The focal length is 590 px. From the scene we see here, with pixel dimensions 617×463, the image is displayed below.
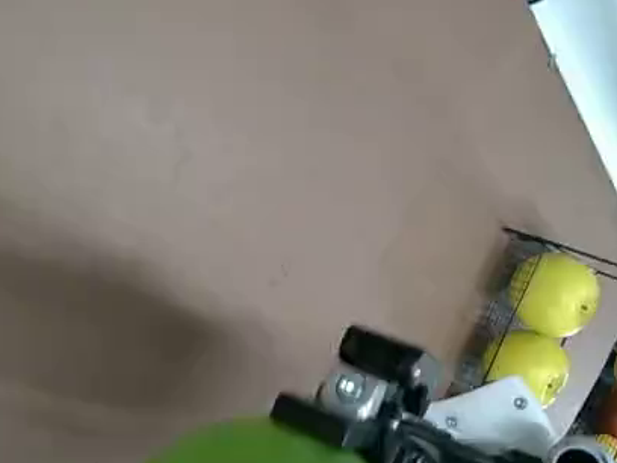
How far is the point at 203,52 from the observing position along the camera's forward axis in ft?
1.475

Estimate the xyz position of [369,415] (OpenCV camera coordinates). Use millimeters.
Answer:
(20, 60, 188)

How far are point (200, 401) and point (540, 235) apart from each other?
0.562 m

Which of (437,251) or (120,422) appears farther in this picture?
(437,251)

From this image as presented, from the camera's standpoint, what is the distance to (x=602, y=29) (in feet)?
2.635

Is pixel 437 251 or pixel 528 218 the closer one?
pixel 437 251

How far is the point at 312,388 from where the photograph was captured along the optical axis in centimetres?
62.6

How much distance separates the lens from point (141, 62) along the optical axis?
422mm

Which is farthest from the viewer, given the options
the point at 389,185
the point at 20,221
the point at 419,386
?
the point at 389,185

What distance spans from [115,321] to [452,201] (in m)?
0.413

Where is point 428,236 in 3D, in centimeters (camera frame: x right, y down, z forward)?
(13.9, 0.7, 68.4)

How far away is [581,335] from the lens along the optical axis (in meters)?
1.026

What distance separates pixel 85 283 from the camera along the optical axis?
43.6 cm

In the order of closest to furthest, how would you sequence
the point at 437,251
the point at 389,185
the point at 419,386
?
the point at 419,386 < the point at 389,185 < the point at 437,251

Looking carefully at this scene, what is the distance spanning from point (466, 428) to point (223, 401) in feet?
1.042

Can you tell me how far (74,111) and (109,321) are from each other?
160mm

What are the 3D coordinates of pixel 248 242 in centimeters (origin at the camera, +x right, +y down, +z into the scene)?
(-5.3, 1.1, 52.2)

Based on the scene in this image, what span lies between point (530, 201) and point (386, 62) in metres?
0.351

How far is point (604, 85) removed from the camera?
0.847 metres

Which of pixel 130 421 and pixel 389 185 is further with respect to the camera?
pixel 389 185

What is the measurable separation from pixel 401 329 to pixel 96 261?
15.31 inches

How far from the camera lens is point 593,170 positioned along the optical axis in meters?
0.897

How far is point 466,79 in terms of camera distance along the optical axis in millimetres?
651
